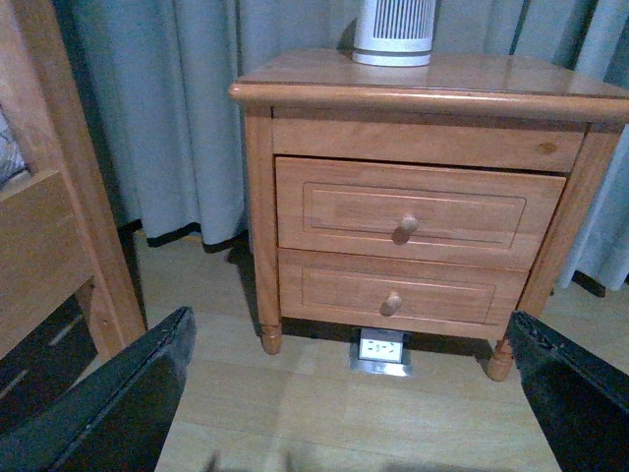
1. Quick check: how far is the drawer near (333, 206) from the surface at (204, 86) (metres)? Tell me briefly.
That's roughly 0.44 meters.
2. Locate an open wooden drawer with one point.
I can't find the open wooden drawer in this picture.
